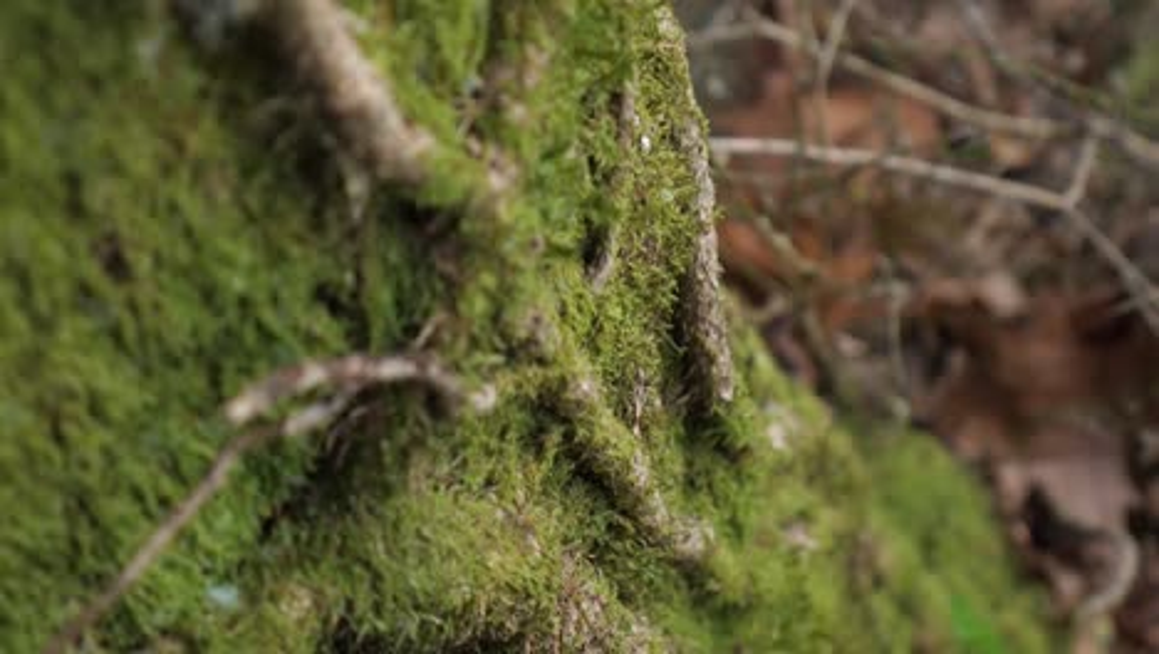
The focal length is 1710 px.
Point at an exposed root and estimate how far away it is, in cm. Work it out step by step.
Pixel: (707, 278)
Edge pixels: (694, 117), (716, 400)
Size in the image = √((716 − 694)² + (400 − 117)²) = 284 px
Real size ≈ 7.3 cm
Distance = focal length × real size ÷ size in the image = 1710 × 7.3 ÷ 284 = 44.0 cm
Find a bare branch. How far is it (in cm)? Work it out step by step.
Pixel: (892, 167)
Edge pixels: (711, 139), (1061, 196)
Size in the image = √((1061 − 711)² + (196 − 139)²) = 355 px
Real size ≈ 13.0 cm
Distance = focal length × real size ÷ size in the image = 1710 × 13.0 ÷ 355 = 62.6 cm
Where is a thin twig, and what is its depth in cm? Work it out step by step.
Pixel: (887, 78)
Edge pixels: (709, 28), (1066, 132)
Size in the image = √((1066 − 709)² + (132 − 28)²) = 372 px
Real size ≈ 15.5 cm
Distance = focal length × real size ÷ size in the image = 1710 × 15.5 ÷ 372 = 71.2 cm
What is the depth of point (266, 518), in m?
0.373
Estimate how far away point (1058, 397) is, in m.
0.759
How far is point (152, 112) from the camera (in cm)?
33.8
